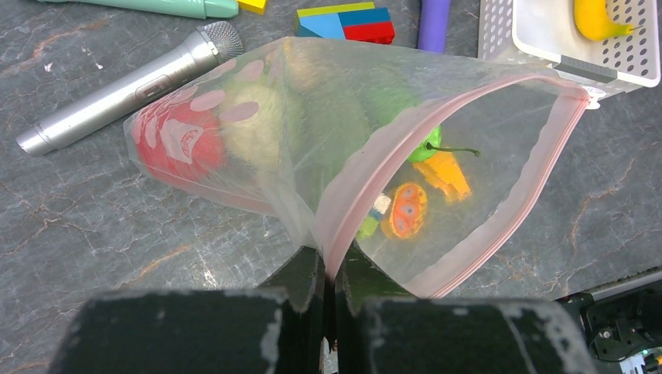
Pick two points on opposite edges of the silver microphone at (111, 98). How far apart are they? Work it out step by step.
Physical span ≈ 23.1 cm
Edges: (21, 148), (235, 32)
Span in the image = √((235 - 21)² + (148 - 32)²) = 243 px
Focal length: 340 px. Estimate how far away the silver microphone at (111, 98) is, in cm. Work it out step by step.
Depth = focal length · physical span / span in the image = 340 · 23.1 / 243 = 32.3 cm
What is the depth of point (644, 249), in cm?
46.8
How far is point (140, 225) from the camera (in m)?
0.344
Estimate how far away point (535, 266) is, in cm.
42.8
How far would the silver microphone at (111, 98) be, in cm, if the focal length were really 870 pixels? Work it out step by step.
Depth = focal length · physical span / span in the image = 870 · 23.1 / 243 = 82.7 cm
